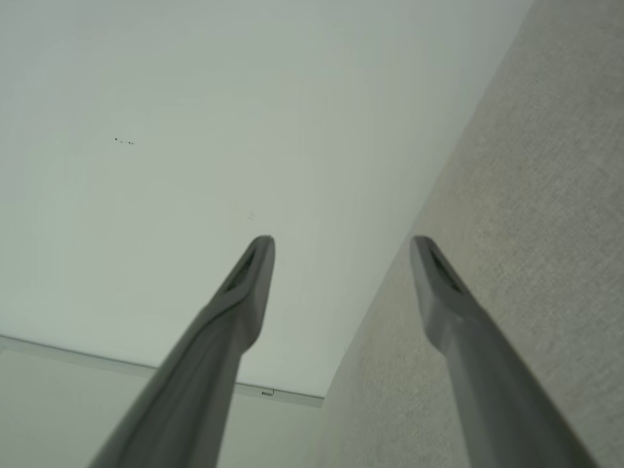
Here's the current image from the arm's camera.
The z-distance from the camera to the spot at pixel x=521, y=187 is 9 inches.
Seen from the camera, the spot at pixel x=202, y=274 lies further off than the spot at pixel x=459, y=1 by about 15 inches.
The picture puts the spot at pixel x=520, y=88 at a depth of 11 inches.
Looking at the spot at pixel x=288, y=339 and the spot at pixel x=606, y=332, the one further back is the spot at pixel x=288, y=339.
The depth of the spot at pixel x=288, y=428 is 42 inches.
